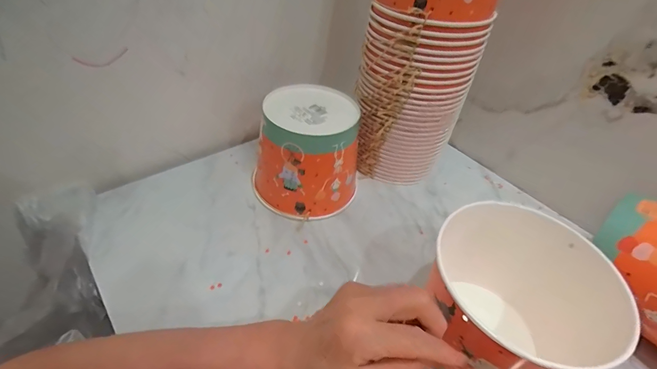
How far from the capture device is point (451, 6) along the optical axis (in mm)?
394

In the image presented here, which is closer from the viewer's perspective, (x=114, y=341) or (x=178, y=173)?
(x=114, y=341)

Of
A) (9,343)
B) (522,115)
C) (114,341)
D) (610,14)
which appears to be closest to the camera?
(114,341)

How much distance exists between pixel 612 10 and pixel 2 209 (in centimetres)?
81.8

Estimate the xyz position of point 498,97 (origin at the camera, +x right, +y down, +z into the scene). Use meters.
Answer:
(0.273, -0.140, 0.553)

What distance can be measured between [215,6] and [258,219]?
30.1 centimetres

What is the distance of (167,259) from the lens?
16.63 inches

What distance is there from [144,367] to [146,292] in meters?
0.125

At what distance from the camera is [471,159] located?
63.6cm

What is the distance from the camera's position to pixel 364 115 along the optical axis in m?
0.518

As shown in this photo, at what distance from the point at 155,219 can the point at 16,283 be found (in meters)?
0.299

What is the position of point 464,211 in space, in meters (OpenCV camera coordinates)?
(0.137, 0.027, 0.347)

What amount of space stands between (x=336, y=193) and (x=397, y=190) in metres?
0.124

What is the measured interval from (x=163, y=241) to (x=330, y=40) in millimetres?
426

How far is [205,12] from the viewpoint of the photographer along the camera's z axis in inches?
18.38

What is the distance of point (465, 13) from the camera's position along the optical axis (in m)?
0.400

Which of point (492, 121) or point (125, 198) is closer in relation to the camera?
point (125, 198)

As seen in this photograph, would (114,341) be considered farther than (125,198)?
No

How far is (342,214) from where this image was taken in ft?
1.665

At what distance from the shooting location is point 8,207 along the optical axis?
1.526 ft

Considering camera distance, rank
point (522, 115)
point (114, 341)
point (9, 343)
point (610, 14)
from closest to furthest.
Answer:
point (114, 341) < point (9, 343) < point (610, 14) < point (522, 115)

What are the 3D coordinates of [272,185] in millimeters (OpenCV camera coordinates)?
(-77, 1, 477)

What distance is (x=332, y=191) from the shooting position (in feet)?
1.556
